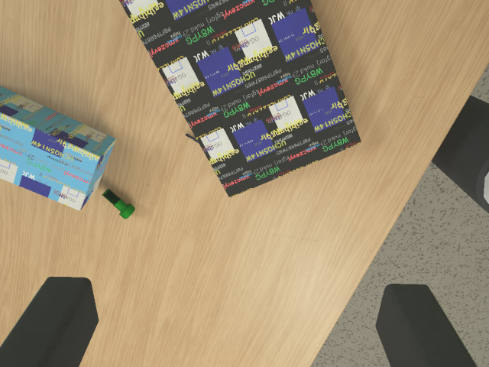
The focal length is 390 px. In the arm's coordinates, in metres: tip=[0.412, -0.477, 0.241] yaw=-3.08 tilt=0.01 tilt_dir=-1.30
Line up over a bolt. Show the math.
Bolt: pixel (119, 204)
Going straight down, the gripper lands at: (244, 80)
Gap right in the picture ≈ -0.120 m
Gap up in the picture ≈ -0.127 m
Picture right, in the arm's axes = (cos(yaw), sin(yaw)) = (cos(-3.08), sin(-3.08)) = (-0.998, -0.062)
Picture up, in the arm's axes = (-sin(yaw), cos(yaw)) = (0.062, -0.998)
Move = gap right × picture right + gap up × picture up = -0.120 × (-0.998, -0.062) + (-0.127) × (0.062, -0.998) = (0.112, 0.134) m
Target = tip + move = (0.412, -0.477) + (0.112, 0.134) = (0.524, -0.343) m
Distance to move = √(0.112² + 0.134²) = 0.175 m
Lined up before moving (within 0.02 m)? 0.175 ≥ 0.02, so no
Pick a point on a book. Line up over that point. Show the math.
Book: pixel (248, 83)
Going straight down, the gripper lands at: (244, 80)
Gap right in the picture ≈ 0.004 m
Gap up in the picture ≈ -0.002 m
Picture right, in the arm's axes = (cos(yaw), sin(yaw)) = (cos(-3.08), sin(-3.08)) = (-0.998, -0.062)
Picture up, in the arm's axes = (-sin(yaw), cos(yaw)) = (0.062, -0.998)
Move = gap right × picture right + gap up × picture up = 0.004 × (-0.998, -0.062) + (-0.002) × (0.062, -0.998) = (-0.004, 0.002) m
Target = tip + move = (0.412, -0.477) + (-0.004, 0.002) = (0.408, -0.475) m
Distance to move = √((-0.004)² + 0.002²) = 0.004 m
Lined up before moving (within 0.02 m)? 0.004 < 0.02, so yes
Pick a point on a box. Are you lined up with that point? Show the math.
Box: pixel (50, 151)
Going straight down, the gripper lands at: (244, 80)
Gap right in the picture ≈ -0.159 m
Gap up in the picture ≈ -0.057 m
Picture right, in the arm's axes = (cos(yaw), sin(yaw)) = (cos(-3.08), sin(-3.08)) = (-0.998, -0.062)
Picture up, in the arm's axes = (-sin(yaw), cos(yaw)) = (0.062, -0.998)
Move = gap right × picture right + gap up × picture up = -0.159 × (-0.998, -0.062) + (-0.057) × (0.062, -0.998) = (0.155, 0.067) m
Target = tip + move = (0.412, -0.477) + (0.155, 0.067) = (0.567, -0.410) m
Distance to move = √(0.155² + 0.067²) = 0.169 m
Lined up (within 0.02 m)? 0.169 ≥ 0.02, so no
